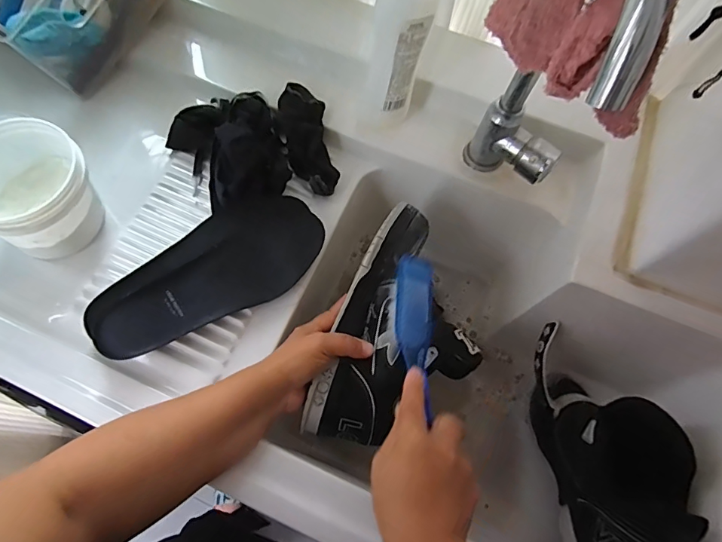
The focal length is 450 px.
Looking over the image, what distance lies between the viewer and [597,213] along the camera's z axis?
543 millimetres

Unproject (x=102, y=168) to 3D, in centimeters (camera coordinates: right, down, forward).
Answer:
(-39.4, -15.5, 65.0)

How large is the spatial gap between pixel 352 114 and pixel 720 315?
0.467 meters

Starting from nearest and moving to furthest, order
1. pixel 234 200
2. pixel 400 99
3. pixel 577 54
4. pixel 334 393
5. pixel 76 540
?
pixel 76 540, pixel 577 54, pixel 334 393, pixel 234 200, pixel 400 99

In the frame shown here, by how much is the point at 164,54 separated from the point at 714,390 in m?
0.800

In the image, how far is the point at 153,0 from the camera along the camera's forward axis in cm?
57.8

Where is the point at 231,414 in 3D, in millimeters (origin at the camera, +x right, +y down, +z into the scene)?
(-116, 129, 385)

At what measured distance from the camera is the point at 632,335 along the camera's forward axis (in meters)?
0.599

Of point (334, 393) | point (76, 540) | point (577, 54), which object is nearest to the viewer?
point (76, 540)

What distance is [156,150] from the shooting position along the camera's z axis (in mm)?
708

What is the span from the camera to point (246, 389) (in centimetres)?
39.7

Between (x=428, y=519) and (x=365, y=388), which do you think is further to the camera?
(x=365, y=388)

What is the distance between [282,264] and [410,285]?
0.141 metres

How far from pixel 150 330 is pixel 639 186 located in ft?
1.817

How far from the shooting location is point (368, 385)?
1.481ft

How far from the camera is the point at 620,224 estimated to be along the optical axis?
20.99 inches

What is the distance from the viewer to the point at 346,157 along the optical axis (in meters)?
0.591

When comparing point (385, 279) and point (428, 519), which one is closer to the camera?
point (428, 519)

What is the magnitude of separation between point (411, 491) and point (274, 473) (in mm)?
144

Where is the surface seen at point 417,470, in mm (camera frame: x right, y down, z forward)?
(39, 144, 325)

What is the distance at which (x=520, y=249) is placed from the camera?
0.617m

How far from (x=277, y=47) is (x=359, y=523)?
670 mm
